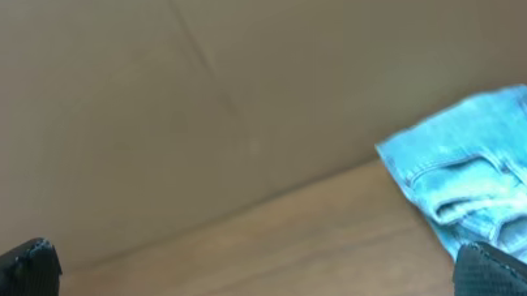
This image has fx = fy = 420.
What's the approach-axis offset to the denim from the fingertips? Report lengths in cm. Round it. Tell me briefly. 30 cm or so.
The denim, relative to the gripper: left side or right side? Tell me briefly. Right, judging by the image.
